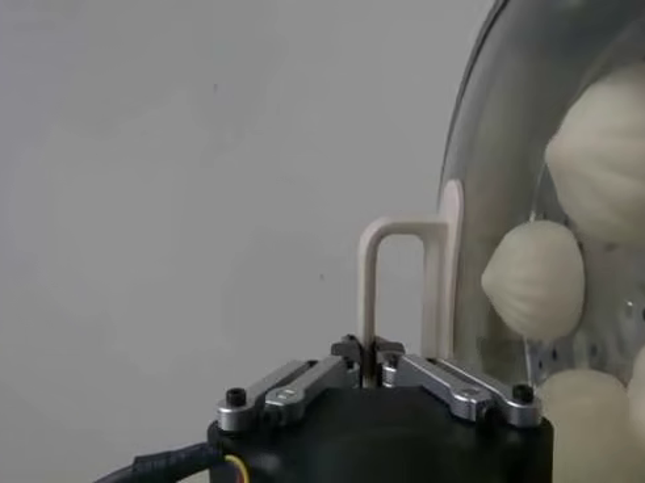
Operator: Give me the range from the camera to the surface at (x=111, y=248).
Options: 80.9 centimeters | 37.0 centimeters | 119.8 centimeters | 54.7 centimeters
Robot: 54.7 centimeters
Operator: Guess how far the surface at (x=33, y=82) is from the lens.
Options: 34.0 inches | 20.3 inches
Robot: 20.3 inches
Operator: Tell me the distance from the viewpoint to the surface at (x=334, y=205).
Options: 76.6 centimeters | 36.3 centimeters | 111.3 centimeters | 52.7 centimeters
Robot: 52.7 centimeters
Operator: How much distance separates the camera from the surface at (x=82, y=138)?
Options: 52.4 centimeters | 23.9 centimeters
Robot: 52.4 centimeters
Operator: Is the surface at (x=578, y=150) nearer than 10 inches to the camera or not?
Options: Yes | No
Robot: Yes
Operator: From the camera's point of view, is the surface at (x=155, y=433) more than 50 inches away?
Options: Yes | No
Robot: No
